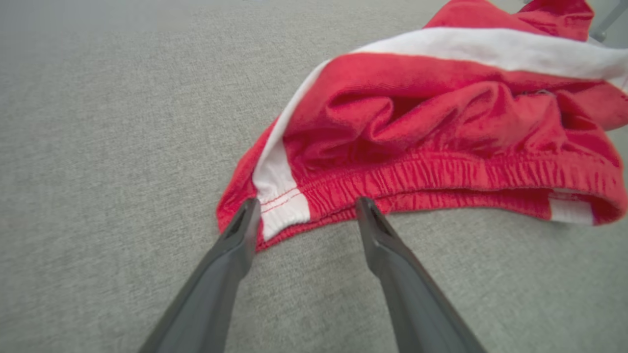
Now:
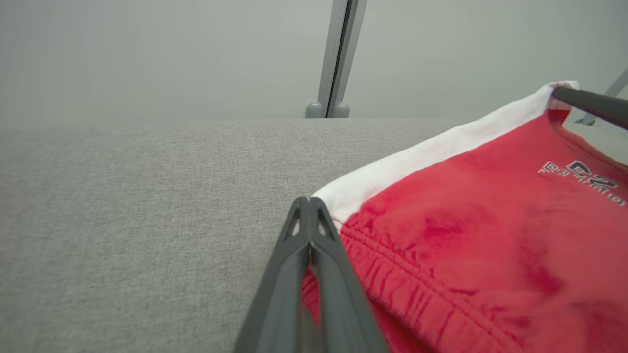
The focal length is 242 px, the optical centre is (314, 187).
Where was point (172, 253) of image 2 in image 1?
[63, 94]
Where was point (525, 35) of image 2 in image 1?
out of view
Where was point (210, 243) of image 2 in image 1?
[94, 86]
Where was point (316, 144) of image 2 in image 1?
[204, 17]
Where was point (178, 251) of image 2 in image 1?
[67, 93]
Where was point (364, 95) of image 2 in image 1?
out of view
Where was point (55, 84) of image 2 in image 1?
out of view
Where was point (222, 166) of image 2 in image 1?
[107, 39]
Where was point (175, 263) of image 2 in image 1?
[65, 99]
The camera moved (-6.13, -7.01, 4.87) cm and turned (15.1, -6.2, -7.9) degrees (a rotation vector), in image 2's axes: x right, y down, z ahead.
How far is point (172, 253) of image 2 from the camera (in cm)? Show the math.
Same point in image 1: (63, 94)
Lens distortion: too large to triangulate
Depth ≈ 12.0 cm
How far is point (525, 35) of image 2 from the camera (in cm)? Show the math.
Same point in image 1: out of view, so can't triangulate
Depth ≈ 57.5 cm
